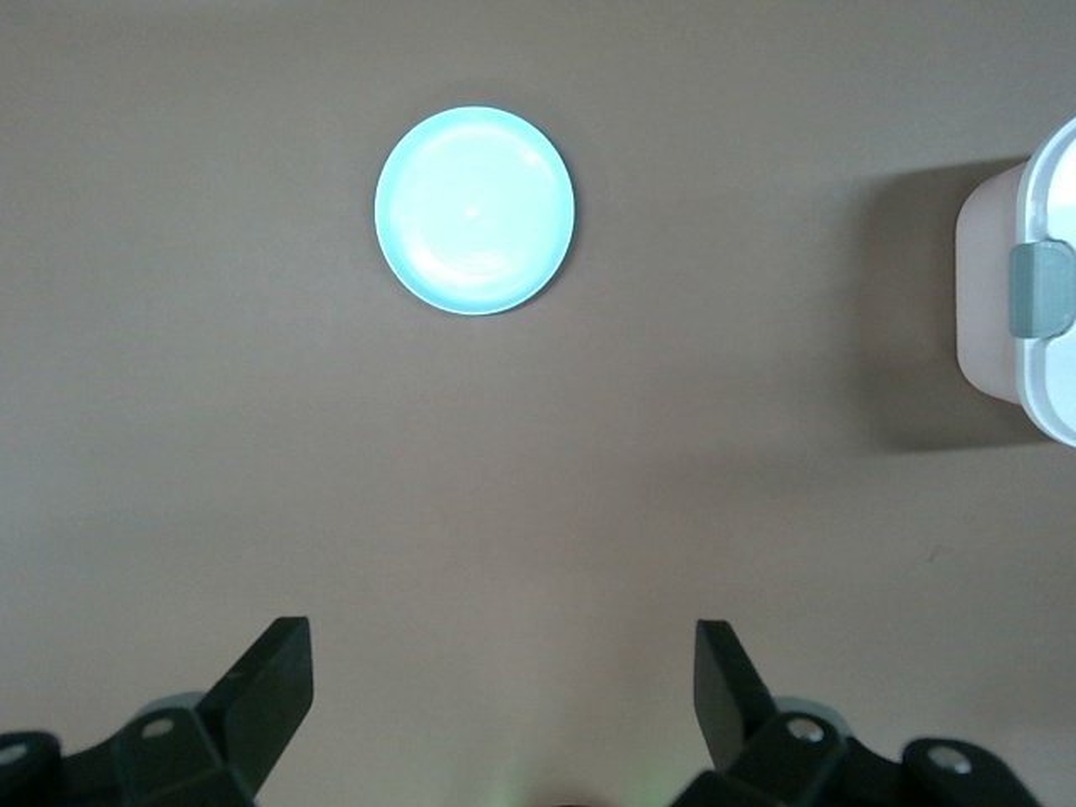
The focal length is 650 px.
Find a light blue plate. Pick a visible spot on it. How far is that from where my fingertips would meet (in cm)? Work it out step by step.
Where the fingertips would meet: pixel (502, 657), depth ≈ 16.4 cm
Light blue plate: pixel (473, 202), depth ≈ 60.5 cm
Ahead = object depth − fingertip depth = 60.5 − 16.4 = 44.1 cm
Right of the fingertips ≈ -5.5 cm
Down from the fingertips ≈ -25.6 cm
Straight-line distance = √(ahead² + right² + down²) = √(44.1² + (-5.5)² + (-25.6)²) = 51.3 cm
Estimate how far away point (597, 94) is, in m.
0.589
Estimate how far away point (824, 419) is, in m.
0.618
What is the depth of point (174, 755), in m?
0.097
